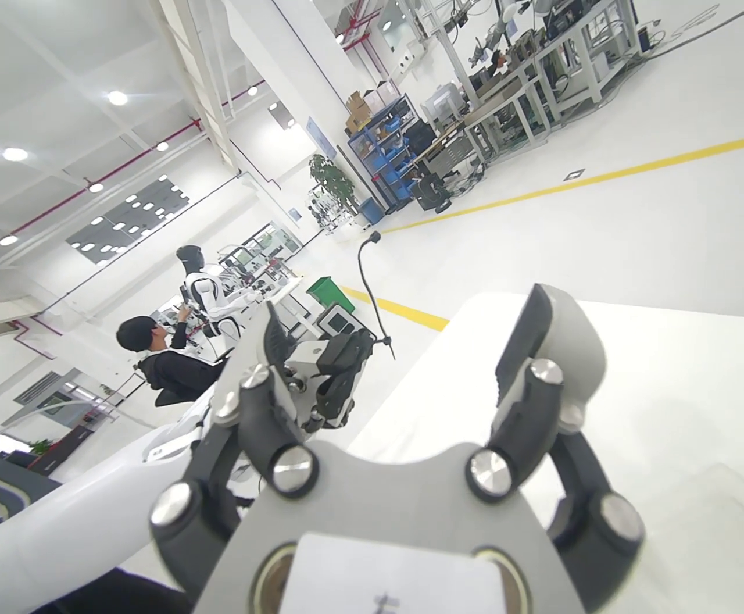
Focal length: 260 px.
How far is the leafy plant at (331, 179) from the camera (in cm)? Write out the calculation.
Physical size ≈ 128.1 cm
Opposite edges: (311, 159), (356, 204)
Size in the image = sqrt((356 - 311)^2 + (204 - 159)^2) = 64 px
Depth = focal length * physical size / size in the image = 260 * 128.1 / 64 = 520.4 cm
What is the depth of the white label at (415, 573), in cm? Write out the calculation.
Physical size ≈ 3.5 cm
Opposite edges: (290, 573), (499, 573)
Size in the image = 499 - 290 = 209 px
Depth = focal length * physical size / size in the image = 260 * 3.5 / 209 = 4.4 cm
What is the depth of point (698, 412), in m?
0.233
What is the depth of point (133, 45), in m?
3.706
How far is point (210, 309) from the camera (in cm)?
241.6
